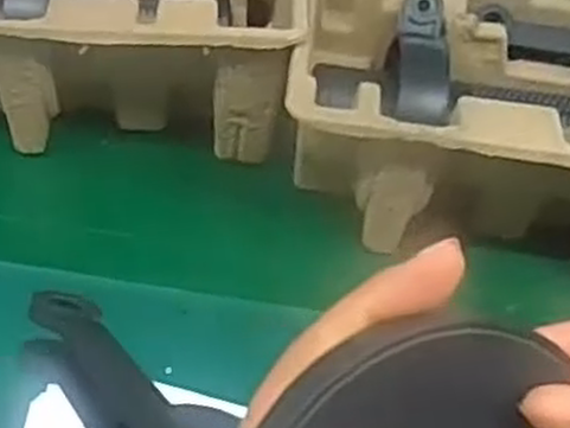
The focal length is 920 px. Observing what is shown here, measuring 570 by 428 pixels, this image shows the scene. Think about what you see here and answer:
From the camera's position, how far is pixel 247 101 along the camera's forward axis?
53.2cm

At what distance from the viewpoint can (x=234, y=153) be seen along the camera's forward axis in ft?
1.851

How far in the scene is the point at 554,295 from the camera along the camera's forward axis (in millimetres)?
552

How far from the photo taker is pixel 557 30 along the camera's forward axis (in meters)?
0.555

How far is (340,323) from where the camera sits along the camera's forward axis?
0.698ft

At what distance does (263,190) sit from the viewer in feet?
1.951

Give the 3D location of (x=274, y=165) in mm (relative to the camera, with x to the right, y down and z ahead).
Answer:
(-9, -31, 588)

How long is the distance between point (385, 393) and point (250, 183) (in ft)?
1.151

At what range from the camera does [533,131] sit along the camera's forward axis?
47.1 cm

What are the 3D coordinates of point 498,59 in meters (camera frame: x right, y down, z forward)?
(0.117, -0.088, 0.542)

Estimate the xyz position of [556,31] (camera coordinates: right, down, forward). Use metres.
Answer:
(0.152, -0.106, 0.556)

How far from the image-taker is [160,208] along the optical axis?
2.000 feet

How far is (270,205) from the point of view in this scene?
1.955ft

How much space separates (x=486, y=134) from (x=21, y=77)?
254 mm
